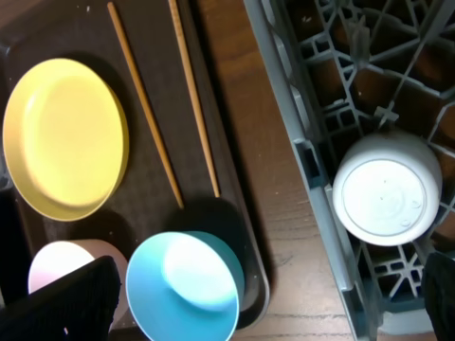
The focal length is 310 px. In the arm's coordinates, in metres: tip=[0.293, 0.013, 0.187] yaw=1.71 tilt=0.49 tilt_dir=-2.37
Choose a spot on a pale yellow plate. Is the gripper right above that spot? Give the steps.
Pale yellow plate: at (65, 131)
Going straight down, the gripper lands at: (312, 220)
Error right in the picture ≈ -0.309 m
Error up in the picture ≈ 0.067 m
Picture right, in the arm's axes = (cos(yaw), sin(yaw)) = (cos(1.71), sin(1.71)) = (-0.139, 0.990)
Picture up, in the arm's axes = (-sin(yaw), cos(yaw)) = (-0.990, -0.139)
Move = error right · picture right + error up · picture up = -0.309 · (-0.139, 0.990) + 0.067 · (-0.990, -0.139) = (-0.023, -0.315) m
Target = tip + move = (0.293, 0.013) + (-0.023, -0.315) = (0.270, -0.302) m
Distance to move = √((-0.023)² + (-0.315)²) = 0.316 m
Lined up (within 0.02 m)? 0.316 ≥ 0.02, so no
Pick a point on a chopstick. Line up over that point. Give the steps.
Chopstick: at (160, 142)
Going straight down, the gripper lands at: (312, 220)
Error right in the picture ≈ -0.176 m
Error up in the picture ≈ 0.053 m
Picture right, in the arm's axes = (cos(yaw), sin(yaw)) = (cos(1.71), sin(1.71)) = (-0.139, 0.990)
Picture up, in the arm's axes = (-sin(yaw), cos(yaw)) = (-0.990, -0.139)
Move = error right · picture right + error up · picture up = -0.176 · (-0.139, 0.990) + 0.053 · (-0.990, -0.139) = (-0.028, -0.182) m
Target = tip + move = (0.293, 0.013) + (-0.028, -0.182) = (0.265, -0.169) m
Distance to move = √((-0.028)² + (-0.182)²) = 0.184 m
Lined up before the move (within 0.02 m)? 0.184 ≥ 0.02, so no
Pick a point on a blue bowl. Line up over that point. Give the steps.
Blue bowl: at (184, 274)
Going straight down, the gripper lands at: (312, 220)
Error right in the picture ≈ -0.151 m
Error up in the picture ≈ -0.087 m
Picture right, in the arm's axes = (cos(yaw), sin(yaw)) = (cos(1.71), sin(1.71)) = (-0.139, 0.990)
Picture up, in the arm's axes = (-sin(yaw), cos(yaw)) = (-0.990, -0.139)
Move = error right · picture right + error up · picture up = -0.151 · (-0.139, 0.990) + (-0.087) · (-0.990, -0.139) = (0.107, -0.137) m
Target = tip + move = (0.293, 0.013) + (0.107, -0.137) = (0.400, -0.124) m
Distance to move = √(0.107² + (-0.137)²) = 0.174 m
Lined up before the move (within 0.02 m)? 0.174 ≥ 0.02, so no
